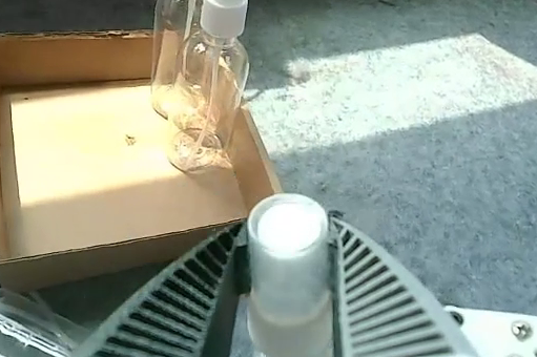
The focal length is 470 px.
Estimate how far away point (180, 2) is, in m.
0.273
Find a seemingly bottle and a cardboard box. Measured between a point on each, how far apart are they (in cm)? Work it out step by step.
Seemingly bottle: pixel (212, 64), depth ≈ 26.2 cm
Cardboard box: pixel (81, 197), depth ≈ 28.3 cm
Difference in the image plane ≈ 11.0 cm
Depth difference = 28.3 - 26.2 = 2.1 cm
Distance = √(difference in the image plane² + depth difference²) = √(11.0² + 2.1²) = 11.2 cm
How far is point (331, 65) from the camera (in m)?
0.424
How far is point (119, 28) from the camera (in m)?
0.381
